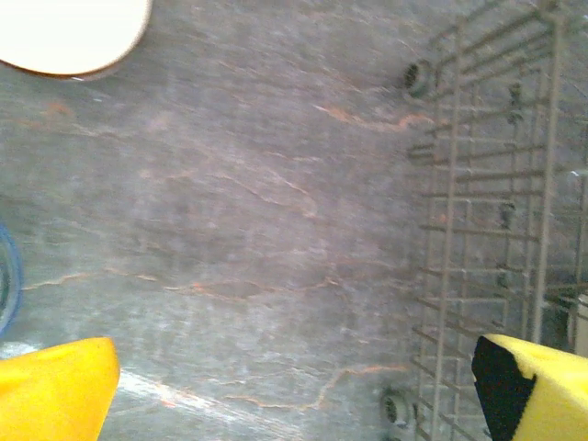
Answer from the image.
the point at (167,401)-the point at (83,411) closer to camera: The point at (83,411)
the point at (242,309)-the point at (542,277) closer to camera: The point at (542,277)
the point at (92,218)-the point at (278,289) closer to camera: The point at (92,218)
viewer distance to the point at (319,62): 0.34 metres
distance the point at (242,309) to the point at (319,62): 0.24 metres
